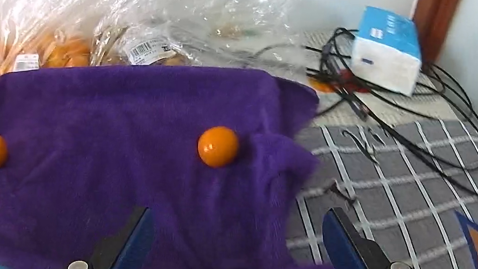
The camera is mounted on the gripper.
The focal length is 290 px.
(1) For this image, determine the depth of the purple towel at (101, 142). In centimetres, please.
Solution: Roughly 24.2 cm
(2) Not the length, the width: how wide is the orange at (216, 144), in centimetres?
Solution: Roughly 3.2 cm
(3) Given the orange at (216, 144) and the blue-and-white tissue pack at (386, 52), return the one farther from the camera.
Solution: The blue-and-white tissue pack
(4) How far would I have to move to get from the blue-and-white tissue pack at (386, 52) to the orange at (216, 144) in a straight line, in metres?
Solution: Roughly 0.231 m
